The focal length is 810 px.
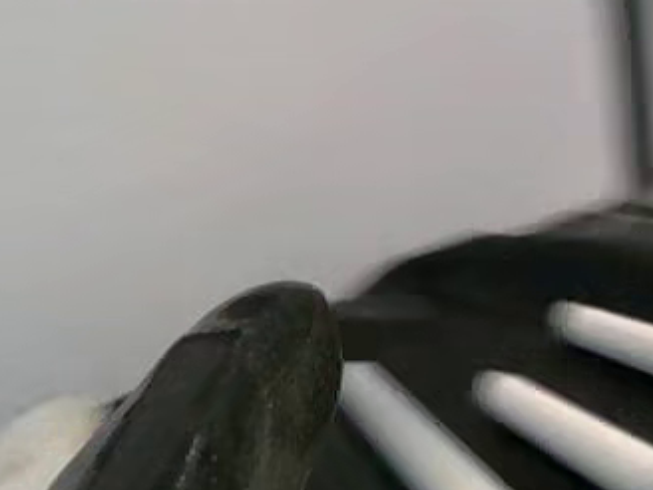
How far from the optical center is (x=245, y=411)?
76 millimetres

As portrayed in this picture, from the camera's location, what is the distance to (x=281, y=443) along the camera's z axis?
8.4cm

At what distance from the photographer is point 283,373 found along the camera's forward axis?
0.282 feet

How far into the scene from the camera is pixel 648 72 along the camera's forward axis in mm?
818

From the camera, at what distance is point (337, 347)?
107 mm

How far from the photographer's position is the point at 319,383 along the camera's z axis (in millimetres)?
98

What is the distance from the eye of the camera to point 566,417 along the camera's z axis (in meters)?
0.358

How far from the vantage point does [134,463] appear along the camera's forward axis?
0.221ft
